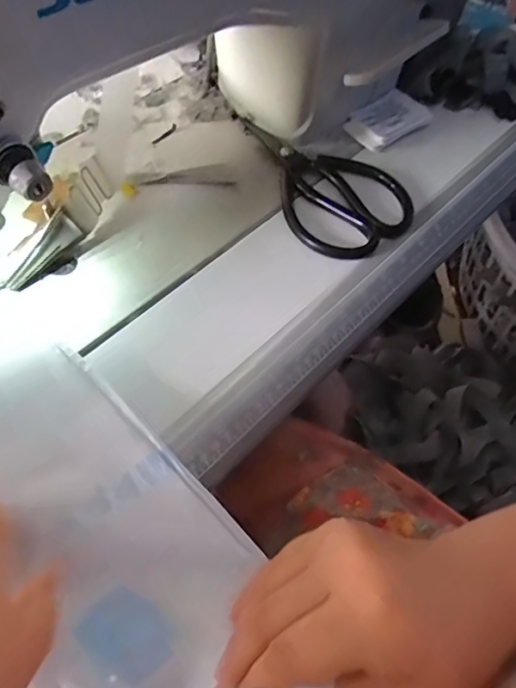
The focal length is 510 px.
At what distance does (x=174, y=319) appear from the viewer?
367 millimetres

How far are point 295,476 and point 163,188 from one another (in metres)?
0.278

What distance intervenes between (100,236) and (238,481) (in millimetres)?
241

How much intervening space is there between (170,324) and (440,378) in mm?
440

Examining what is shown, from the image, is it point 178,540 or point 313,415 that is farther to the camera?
point 313,415

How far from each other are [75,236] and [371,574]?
11.70 inches

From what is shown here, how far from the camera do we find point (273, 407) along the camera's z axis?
0.352 metres

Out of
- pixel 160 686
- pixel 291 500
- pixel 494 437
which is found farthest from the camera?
pixel 494 437

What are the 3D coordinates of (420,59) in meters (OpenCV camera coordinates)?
(0.154, -0.270, 0.486)

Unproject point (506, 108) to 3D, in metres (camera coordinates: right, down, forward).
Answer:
(0.245, -0.232, 0.506)

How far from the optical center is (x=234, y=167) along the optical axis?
1.441 feet

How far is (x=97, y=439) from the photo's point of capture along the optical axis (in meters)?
0.303

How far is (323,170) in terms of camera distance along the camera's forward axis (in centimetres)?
43.5

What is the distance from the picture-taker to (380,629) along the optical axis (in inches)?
7.80

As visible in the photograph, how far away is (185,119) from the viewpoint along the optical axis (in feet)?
1.525

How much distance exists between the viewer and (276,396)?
0.353 metres

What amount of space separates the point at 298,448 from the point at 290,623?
288 millimetres

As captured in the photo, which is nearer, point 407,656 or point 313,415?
point 407,656

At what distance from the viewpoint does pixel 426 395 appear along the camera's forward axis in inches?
26.01

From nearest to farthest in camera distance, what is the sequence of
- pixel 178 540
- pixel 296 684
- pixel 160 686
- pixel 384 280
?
pixel 296 684 → pixel 160 686 → pixel 178 540 → pixel 384 280

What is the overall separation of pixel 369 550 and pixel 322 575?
0.025 m

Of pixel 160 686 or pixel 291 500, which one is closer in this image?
pixel 160 686

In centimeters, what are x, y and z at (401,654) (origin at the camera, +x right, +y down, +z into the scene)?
(5.5, 11.9, 19.7)
